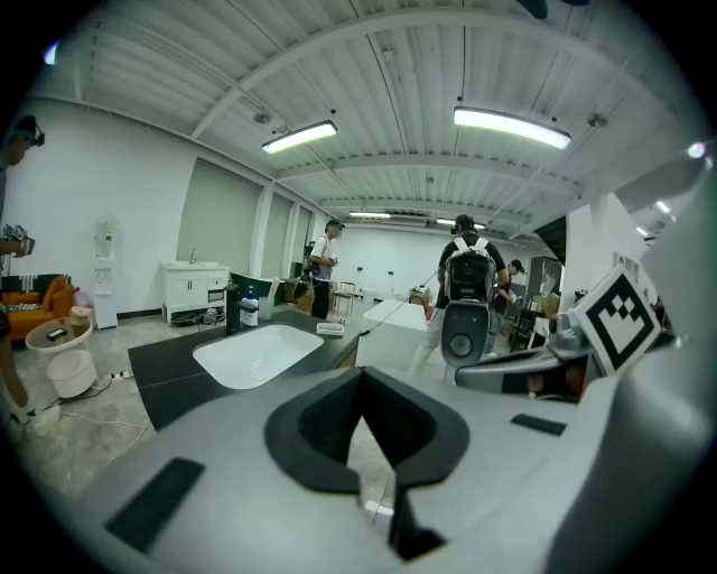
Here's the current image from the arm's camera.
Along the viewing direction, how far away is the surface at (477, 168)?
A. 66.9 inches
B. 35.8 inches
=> A. 66.9 inches
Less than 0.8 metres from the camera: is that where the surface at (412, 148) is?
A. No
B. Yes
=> A. No
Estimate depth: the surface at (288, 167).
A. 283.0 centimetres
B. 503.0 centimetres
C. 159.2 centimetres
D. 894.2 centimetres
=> A. 283.0 centimetres
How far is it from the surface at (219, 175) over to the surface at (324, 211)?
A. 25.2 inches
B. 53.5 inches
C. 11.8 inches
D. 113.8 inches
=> D. 113.8 inches
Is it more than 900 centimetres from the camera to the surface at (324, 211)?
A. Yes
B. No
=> B. No
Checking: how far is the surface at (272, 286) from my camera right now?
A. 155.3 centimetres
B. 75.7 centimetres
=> B. 75.7 centimetres
